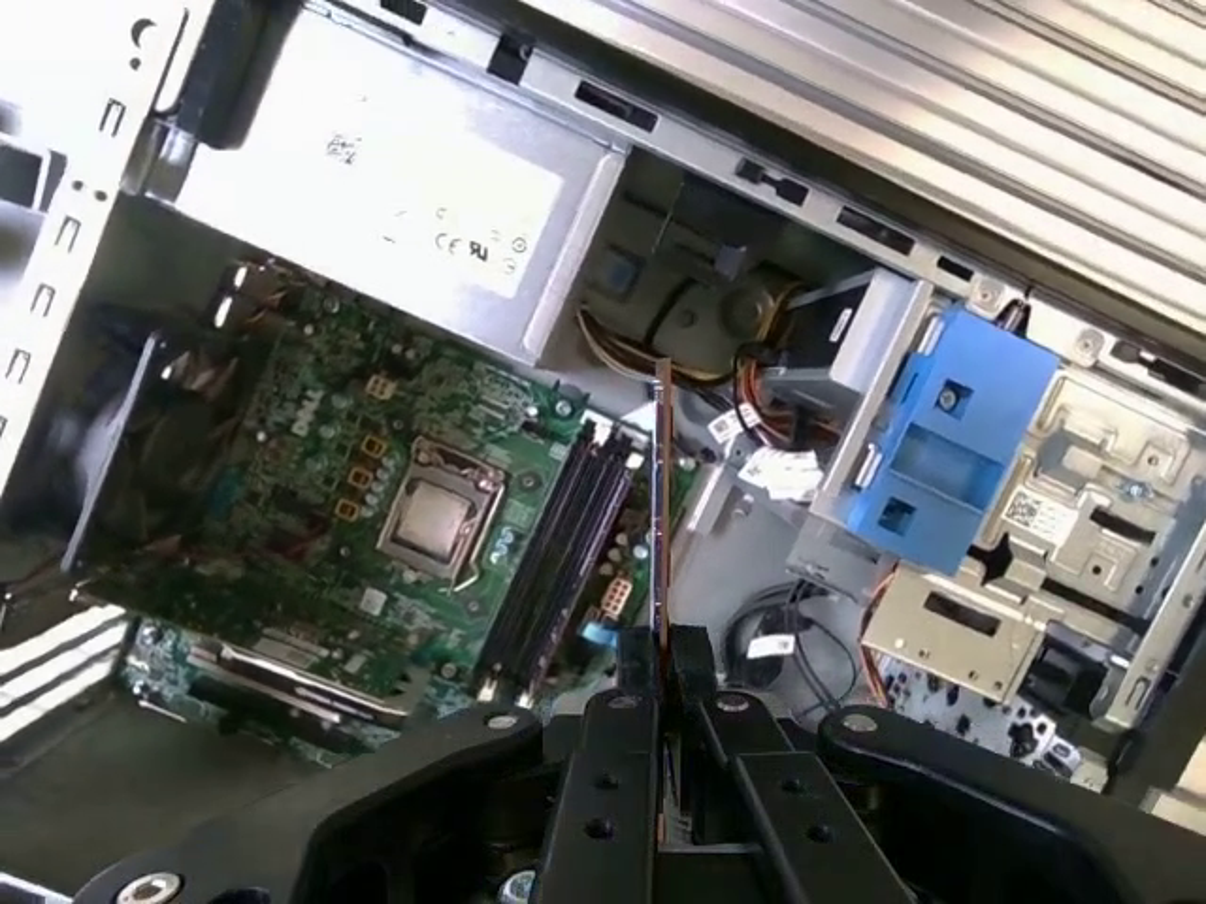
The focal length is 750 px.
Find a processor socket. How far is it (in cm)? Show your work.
Location: (445, 503)
Edge pixels: (422, 571), (464, 454)
Size in the image = √((464 - 422)² + (571 - 454)²) = 124 px
Real size ≈ 6.7 cm
Depth = focal length × real size / size in the image = 750 × 6.7 / 124 = 40.5 cm
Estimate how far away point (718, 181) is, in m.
0.239
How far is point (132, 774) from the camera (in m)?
0.352
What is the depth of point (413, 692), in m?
0.362
